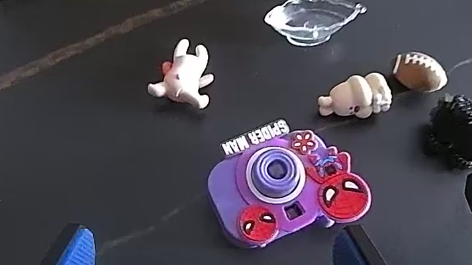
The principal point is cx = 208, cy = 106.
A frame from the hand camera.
Give me the signed offset of the beige figurine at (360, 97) from the camera along each of the axes x right, y forward, z up, in cm. Answer: (7.1, 18.7, 1.2)
